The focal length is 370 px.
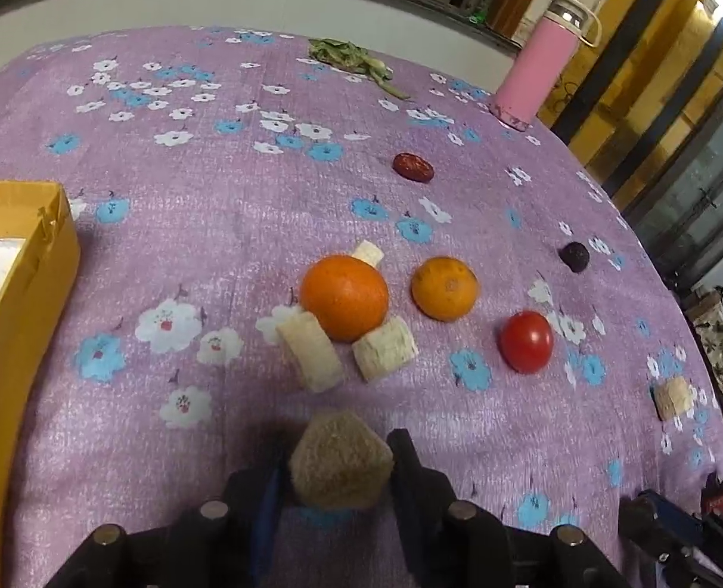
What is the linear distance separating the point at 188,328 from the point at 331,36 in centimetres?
116.2

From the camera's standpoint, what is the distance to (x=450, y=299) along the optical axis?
0.528 ft

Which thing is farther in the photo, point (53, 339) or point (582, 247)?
point (582, 247)

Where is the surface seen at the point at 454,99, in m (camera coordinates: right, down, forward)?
(0.130, -0.270, 0.444)

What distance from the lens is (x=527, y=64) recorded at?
0.398m

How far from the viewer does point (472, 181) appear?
0.288m

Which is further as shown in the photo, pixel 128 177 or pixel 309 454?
pixel 128 177

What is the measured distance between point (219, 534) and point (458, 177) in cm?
28.7

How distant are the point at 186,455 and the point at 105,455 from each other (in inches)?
1.18

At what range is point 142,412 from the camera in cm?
10.5

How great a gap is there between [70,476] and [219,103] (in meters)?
0.272

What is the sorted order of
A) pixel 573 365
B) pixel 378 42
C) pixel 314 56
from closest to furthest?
pixel 573 365 < pixel 314 56 < pixel 378 42

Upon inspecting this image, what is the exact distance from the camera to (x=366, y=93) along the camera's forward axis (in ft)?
1.121

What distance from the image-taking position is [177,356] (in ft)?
0.401

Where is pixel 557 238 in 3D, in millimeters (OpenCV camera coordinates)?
(172, -53, 289)

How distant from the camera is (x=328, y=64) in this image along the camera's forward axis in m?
0.385

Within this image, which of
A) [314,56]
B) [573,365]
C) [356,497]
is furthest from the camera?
[314,56]

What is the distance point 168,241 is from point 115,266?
0.028 m

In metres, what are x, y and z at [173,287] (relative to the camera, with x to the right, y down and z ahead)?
(-0.078, -0.005, 0.139)

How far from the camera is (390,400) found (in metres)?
0.141

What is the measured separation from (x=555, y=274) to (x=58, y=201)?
0.301m

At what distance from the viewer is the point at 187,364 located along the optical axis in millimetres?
122

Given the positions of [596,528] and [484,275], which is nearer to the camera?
[596,528]
